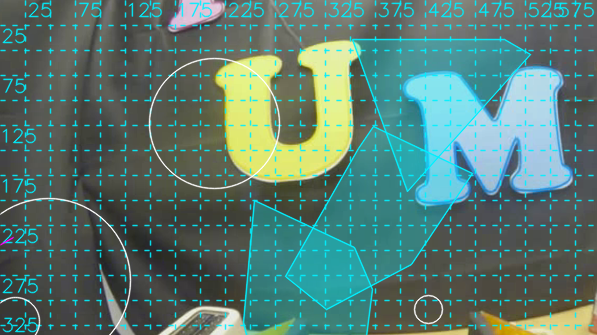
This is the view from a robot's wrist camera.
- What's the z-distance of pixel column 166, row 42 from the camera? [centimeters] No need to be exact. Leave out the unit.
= 90
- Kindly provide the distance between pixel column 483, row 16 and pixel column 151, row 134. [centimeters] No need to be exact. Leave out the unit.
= 94
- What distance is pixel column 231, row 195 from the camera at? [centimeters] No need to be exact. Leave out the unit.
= 82
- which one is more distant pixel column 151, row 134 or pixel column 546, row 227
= pixel column 151, row 134
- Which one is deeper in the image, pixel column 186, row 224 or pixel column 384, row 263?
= pixel column 186, row 224
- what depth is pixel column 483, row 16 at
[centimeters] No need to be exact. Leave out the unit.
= 65
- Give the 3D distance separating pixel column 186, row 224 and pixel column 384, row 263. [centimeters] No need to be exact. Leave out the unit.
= 52
